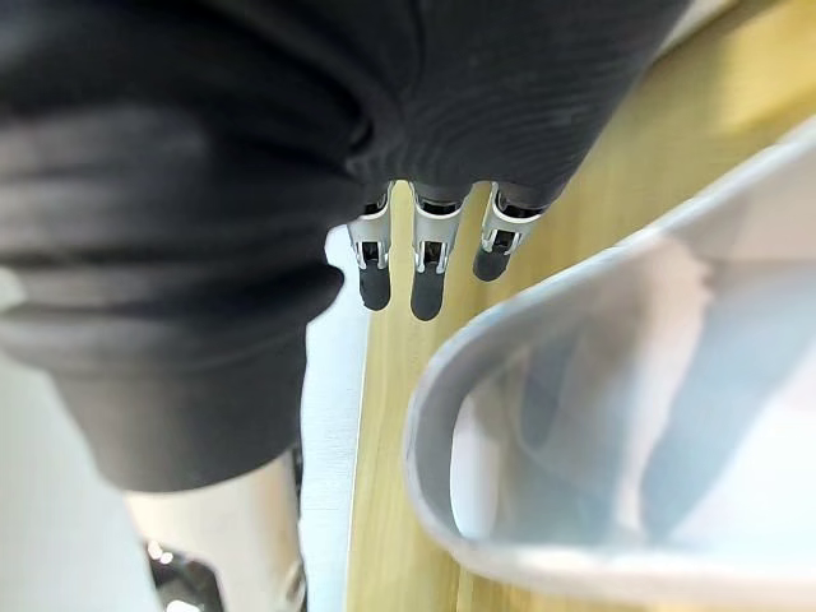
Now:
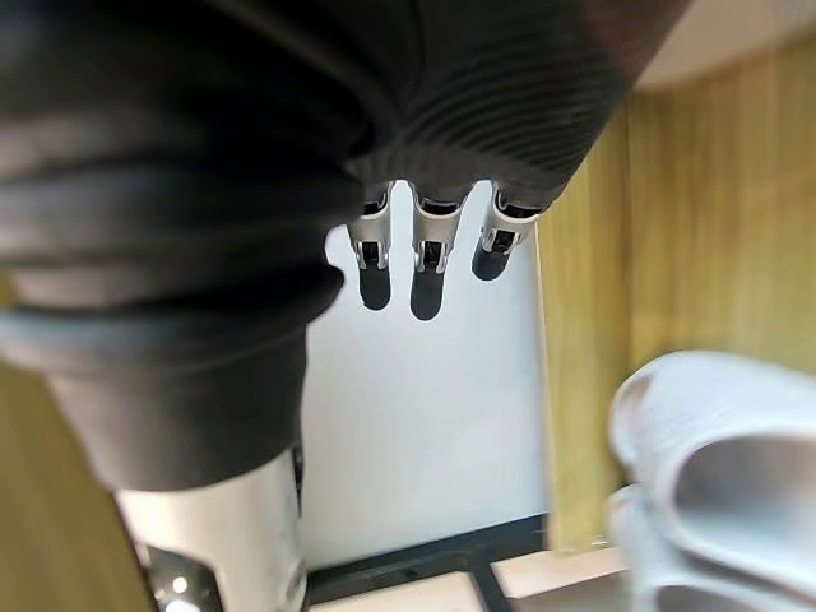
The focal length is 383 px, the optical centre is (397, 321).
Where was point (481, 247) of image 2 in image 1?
on the gripper
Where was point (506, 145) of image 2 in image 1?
on the gripper
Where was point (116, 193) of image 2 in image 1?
on the gripper
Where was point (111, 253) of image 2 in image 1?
on the gripper
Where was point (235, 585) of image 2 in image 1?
on the gripper
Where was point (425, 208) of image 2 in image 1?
on the gripper
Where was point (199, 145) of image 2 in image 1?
on the gripper
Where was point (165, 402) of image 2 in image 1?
on the gripper
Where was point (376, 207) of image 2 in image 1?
on the gripper
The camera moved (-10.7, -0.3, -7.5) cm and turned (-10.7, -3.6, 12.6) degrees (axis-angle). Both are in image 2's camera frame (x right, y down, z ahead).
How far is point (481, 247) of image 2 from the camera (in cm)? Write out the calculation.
In image 1: it moves with the camera, so can't triangulate
Estimated depth: about 15.0 cm
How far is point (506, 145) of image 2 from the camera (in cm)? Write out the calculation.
In image 1: it moves with the camera, so can't triangulate
Estimated depth: about 6.6 cm
